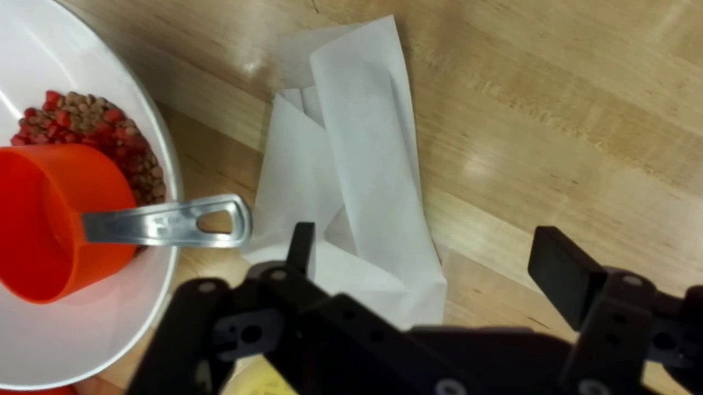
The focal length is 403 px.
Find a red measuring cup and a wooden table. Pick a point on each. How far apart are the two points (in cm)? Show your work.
Red measuring cup: pixel (104, 181), depth ≈ 18.4 cm
Wooden table: pixel (548, 137), depth ≈ 20.0 cm
Difference across the image ≈ 21.2 cm
Depth difference = 20.0 - 18.4 = 1.6 cm
Straight-line distance = sqrt(difference across the image^2 + depth difference^2) = sqrt(21.2^2 + 1.6^2) = 21.3 cm
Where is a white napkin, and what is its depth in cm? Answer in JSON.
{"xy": [362, 165], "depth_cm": 20.3}
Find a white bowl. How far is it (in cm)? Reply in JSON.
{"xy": [60, 350], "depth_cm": 18.9}
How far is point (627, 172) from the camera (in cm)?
19.9
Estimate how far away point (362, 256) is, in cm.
22.3
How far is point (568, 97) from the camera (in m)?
0.196
